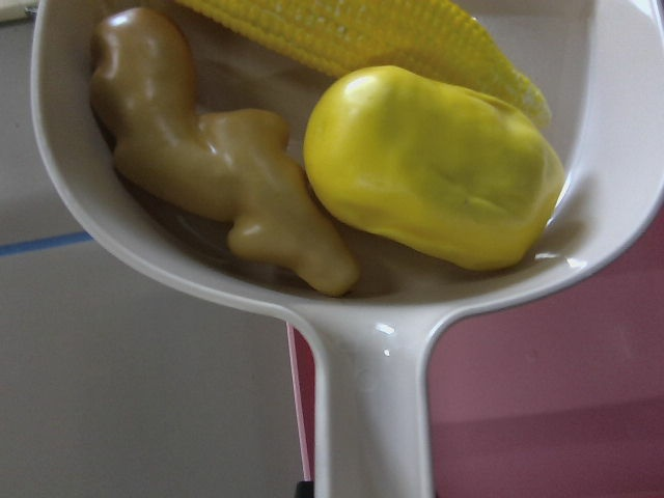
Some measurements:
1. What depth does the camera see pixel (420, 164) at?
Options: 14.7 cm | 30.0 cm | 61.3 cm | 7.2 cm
14.7 cm
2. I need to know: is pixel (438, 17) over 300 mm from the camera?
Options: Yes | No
No
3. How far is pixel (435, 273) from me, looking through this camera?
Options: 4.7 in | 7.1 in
7.1 in
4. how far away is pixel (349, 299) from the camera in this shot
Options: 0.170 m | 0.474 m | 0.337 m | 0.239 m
0.170 m
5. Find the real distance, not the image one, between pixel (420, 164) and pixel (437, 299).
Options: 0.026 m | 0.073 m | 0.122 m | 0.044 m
0.044 m
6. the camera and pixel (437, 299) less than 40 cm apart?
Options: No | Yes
Yes
